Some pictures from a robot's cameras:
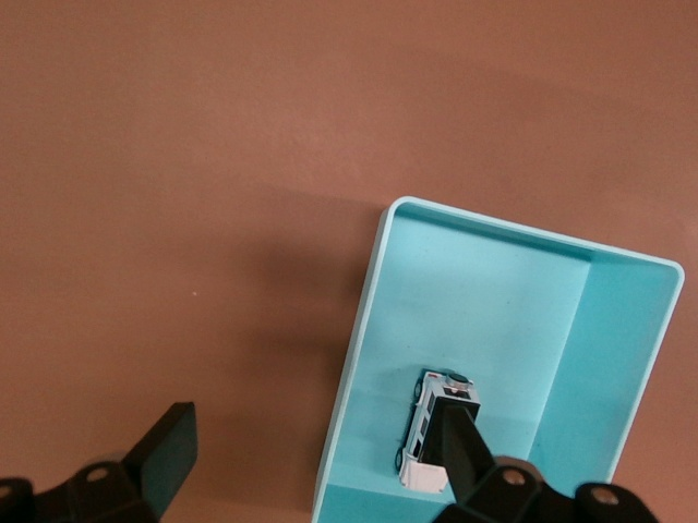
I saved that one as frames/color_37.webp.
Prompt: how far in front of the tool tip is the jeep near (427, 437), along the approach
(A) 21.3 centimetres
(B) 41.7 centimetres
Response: A

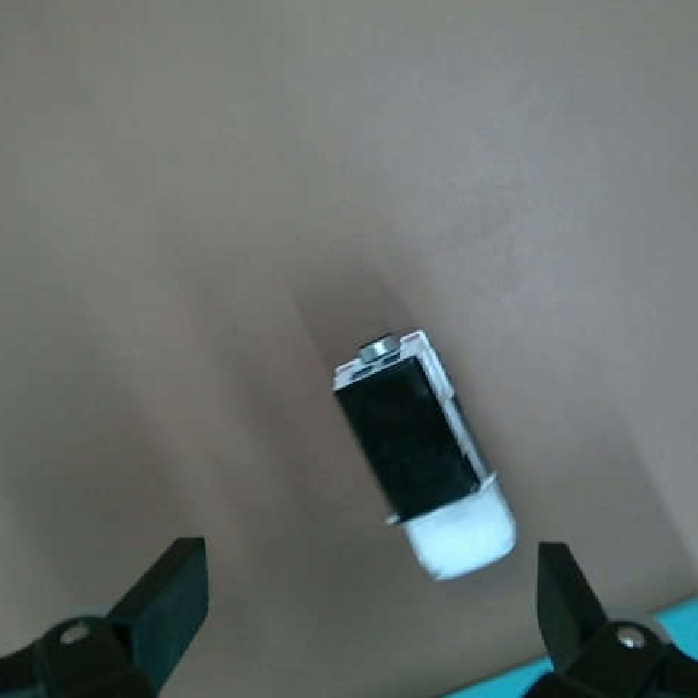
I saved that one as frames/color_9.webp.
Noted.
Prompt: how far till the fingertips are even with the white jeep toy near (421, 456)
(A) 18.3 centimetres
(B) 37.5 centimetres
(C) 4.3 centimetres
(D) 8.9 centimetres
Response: D

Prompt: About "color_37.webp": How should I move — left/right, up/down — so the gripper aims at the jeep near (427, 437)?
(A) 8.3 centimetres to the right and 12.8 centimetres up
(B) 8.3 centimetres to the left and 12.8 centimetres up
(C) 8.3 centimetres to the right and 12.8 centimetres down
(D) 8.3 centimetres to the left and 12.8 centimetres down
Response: C

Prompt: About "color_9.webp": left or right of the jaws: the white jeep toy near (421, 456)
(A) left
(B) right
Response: B

